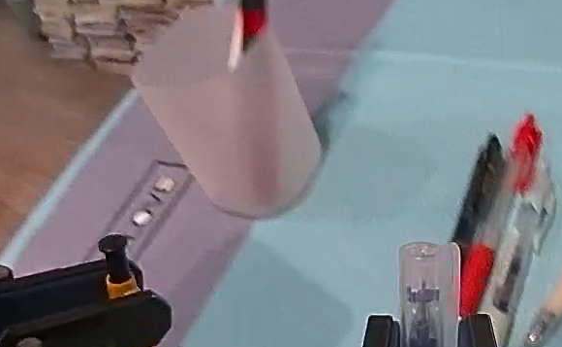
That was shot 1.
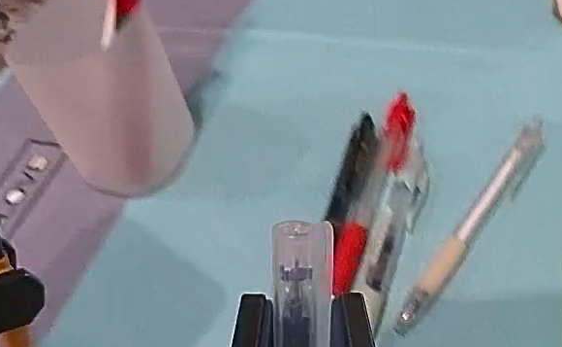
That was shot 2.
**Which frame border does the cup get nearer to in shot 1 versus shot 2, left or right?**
Right.

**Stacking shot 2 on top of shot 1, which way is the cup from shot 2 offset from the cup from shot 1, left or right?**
Left.

